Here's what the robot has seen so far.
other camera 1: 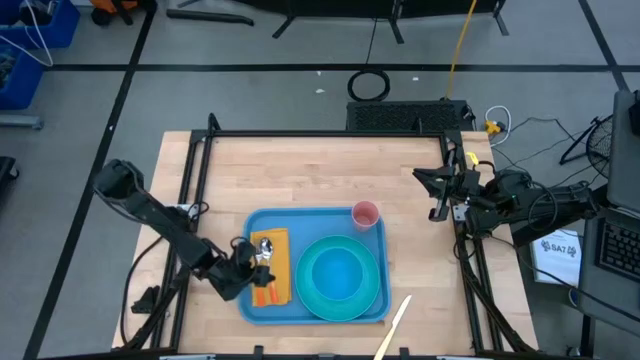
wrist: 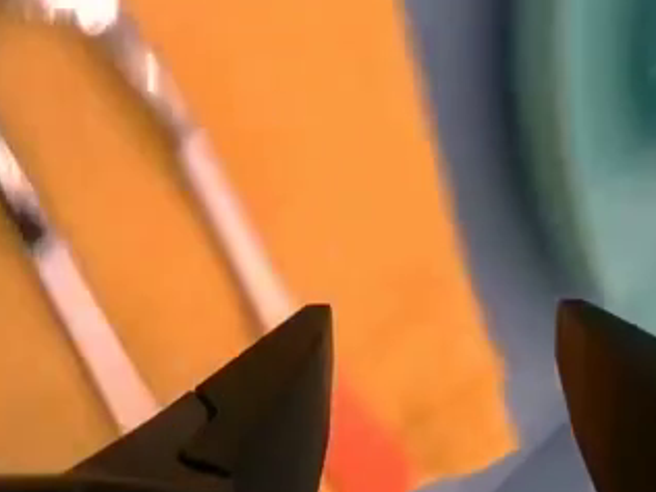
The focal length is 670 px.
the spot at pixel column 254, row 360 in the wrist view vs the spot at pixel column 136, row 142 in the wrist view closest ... The spot at pixel column 254, row 360 in the wrist view
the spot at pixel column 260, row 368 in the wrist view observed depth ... 3.2 inches
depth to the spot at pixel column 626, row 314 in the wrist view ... 9.5 inches
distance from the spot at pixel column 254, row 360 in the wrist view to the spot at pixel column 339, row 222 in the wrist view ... 3.1 inches
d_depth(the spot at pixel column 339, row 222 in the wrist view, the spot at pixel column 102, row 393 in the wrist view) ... 1.1 inches
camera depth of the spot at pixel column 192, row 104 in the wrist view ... 5.3 inches
